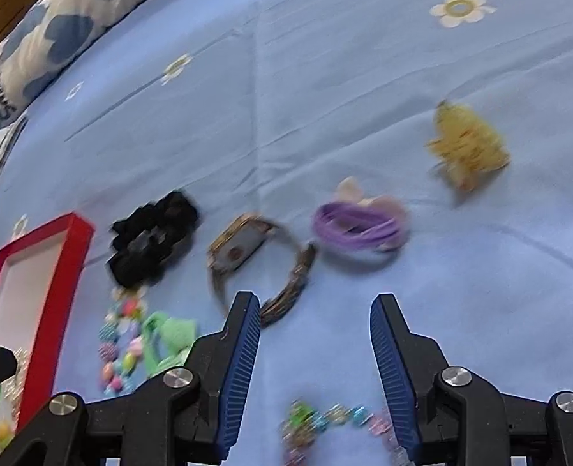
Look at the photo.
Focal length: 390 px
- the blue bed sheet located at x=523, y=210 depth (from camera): 161 mm.
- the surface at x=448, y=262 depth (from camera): 171 mm.
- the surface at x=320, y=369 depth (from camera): 177 mm.
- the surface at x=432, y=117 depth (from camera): 217 mm.
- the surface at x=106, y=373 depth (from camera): 236 mm.
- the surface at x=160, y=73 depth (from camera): 453 mm.
